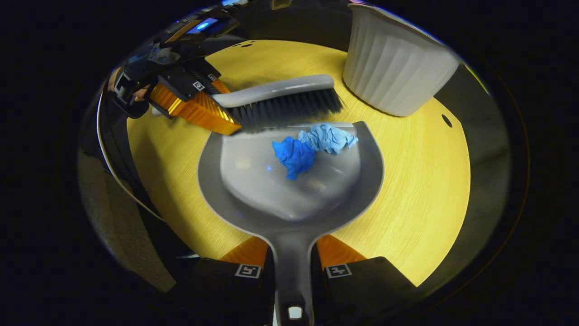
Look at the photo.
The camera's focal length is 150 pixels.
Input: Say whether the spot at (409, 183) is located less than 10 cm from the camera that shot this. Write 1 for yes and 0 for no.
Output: 0
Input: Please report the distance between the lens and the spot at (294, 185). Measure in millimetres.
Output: 173 mm
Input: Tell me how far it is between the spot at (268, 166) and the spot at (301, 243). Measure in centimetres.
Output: 11.3 cm
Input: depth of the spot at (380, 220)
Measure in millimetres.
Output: 168 mm
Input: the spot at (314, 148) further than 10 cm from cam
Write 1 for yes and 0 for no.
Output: 1
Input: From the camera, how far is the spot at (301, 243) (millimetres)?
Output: 105 mm
